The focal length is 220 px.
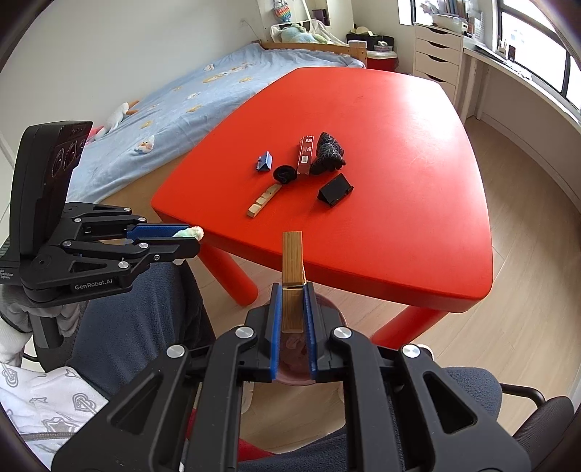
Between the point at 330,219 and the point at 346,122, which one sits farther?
the point at 346,122

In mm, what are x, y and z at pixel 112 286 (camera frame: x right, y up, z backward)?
(-106, -30, -100)

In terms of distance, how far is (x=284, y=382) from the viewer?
374mm

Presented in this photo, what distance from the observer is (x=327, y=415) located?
0.467 m

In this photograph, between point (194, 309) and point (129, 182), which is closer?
point (194, 309)

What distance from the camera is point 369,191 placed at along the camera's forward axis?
0.264m

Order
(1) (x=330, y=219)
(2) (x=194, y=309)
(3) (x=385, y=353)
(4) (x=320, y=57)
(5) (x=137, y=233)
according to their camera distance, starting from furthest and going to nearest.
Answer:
(4) (x=320, y=57) → (2) (x=194, y=309) → (1) (x=330, y=219) → (5) (x=137, y=233) → (3) (x=385, y=353)

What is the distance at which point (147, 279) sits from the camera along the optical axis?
0.248m

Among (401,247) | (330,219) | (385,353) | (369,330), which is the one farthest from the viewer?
(369,330)

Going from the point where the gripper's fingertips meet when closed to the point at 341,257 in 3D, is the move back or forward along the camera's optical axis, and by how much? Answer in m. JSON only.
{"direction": "forward", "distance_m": 0.091}

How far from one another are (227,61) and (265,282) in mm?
1600

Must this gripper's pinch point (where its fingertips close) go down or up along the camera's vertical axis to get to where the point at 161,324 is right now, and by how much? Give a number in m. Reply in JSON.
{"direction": "down", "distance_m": 0.085}

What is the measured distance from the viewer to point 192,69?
1277 mm

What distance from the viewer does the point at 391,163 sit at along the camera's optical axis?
287mm

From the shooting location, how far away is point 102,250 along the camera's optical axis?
0.108 m

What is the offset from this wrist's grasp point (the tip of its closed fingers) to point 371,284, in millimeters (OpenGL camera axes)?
(80, -12, -80)

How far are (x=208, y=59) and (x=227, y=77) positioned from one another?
0.626m

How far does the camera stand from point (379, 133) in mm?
334

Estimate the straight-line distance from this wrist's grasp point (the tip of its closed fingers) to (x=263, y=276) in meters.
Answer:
0.638

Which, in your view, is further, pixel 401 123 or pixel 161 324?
pixel 401 123

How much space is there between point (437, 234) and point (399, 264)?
0.215 ft

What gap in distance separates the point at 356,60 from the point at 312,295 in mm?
1085

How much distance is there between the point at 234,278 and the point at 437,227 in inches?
19.86

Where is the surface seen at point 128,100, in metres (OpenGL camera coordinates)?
(-1.233, 1.033, -1.127)

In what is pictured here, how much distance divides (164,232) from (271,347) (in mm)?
147

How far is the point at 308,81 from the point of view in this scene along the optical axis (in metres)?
0.540

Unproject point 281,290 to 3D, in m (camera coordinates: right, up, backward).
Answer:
(-0.005, -0.029, -0.115)
